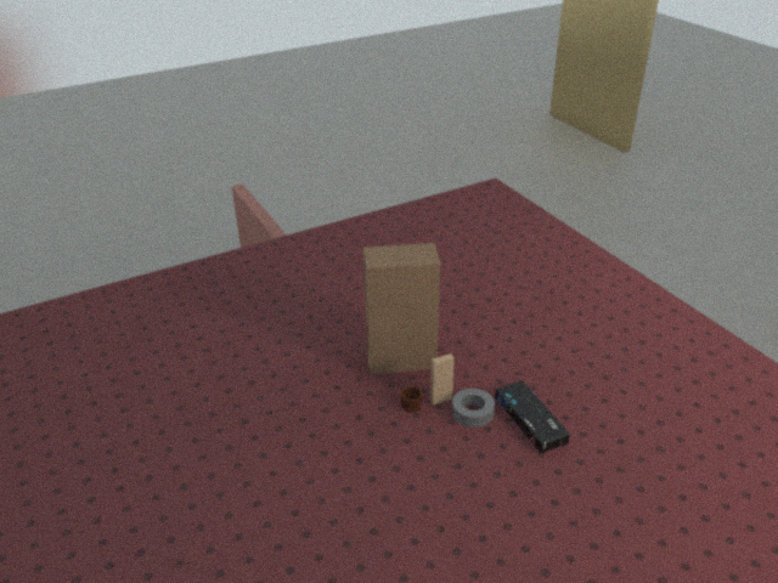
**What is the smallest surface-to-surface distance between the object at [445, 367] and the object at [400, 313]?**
6 cm

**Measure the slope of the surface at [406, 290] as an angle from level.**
90 deg

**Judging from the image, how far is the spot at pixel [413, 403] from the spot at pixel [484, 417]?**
10 cm

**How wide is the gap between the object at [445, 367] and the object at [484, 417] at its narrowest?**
1 cm

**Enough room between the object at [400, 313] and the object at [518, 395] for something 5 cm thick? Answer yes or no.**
yes

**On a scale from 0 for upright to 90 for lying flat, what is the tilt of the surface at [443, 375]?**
0 deg

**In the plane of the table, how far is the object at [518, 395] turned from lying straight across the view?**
66 deg

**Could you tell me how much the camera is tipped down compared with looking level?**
35 deg

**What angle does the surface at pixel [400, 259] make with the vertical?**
89 deg

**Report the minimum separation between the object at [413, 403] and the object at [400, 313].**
6 cm

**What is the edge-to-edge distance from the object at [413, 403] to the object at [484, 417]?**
4 cm

